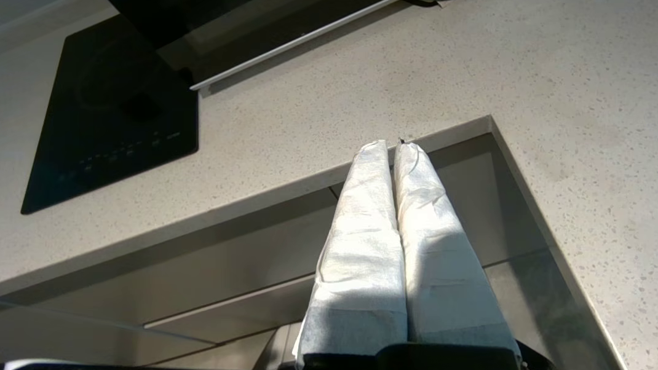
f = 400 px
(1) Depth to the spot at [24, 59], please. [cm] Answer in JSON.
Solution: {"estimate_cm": 90.7}
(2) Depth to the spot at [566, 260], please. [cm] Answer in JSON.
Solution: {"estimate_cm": 36.9}
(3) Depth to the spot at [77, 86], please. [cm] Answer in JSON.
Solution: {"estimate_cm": 77.3}
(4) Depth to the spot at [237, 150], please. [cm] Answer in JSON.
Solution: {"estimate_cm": 56.7}
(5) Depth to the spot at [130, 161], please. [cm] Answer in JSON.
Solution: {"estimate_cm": 62.3}
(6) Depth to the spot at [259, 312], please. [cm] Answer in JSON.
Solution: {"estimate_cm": 103.0}
